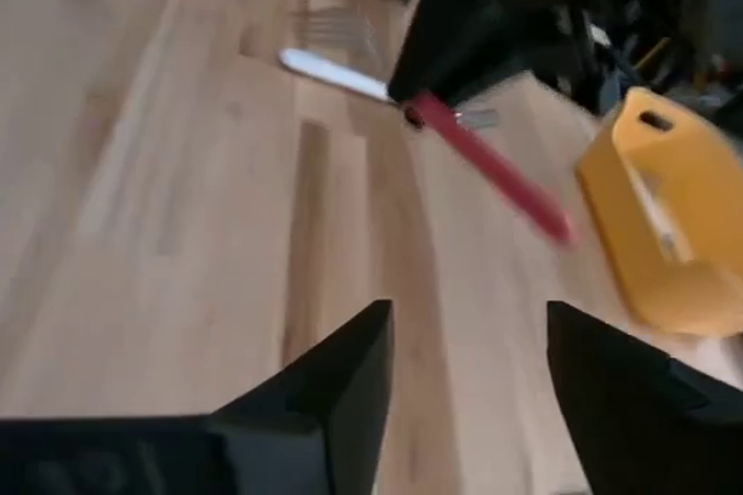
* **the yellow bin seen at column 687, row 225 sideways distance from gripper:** 23.9cm to the right
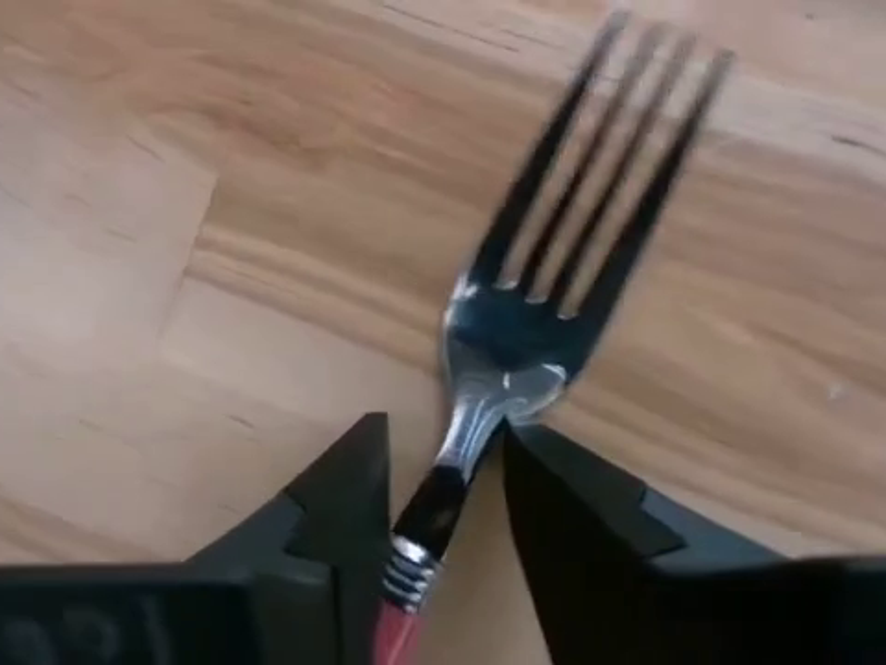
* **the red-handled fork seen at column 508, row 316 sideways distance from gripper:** 0.9cm to the right
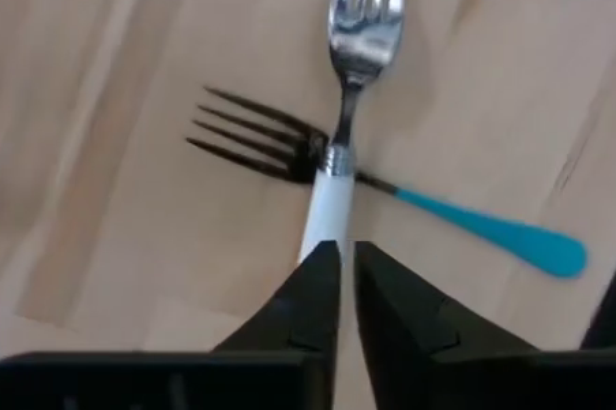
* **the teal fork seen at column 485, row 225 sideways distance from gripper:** 6.0cm to the right
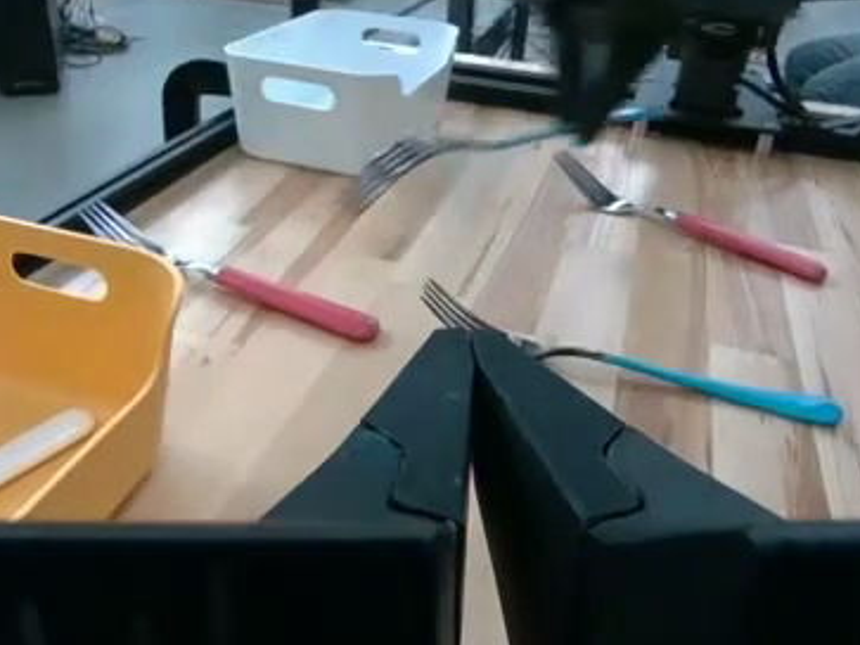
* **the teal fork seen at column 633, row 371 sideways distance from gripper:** 10.0cm to the right
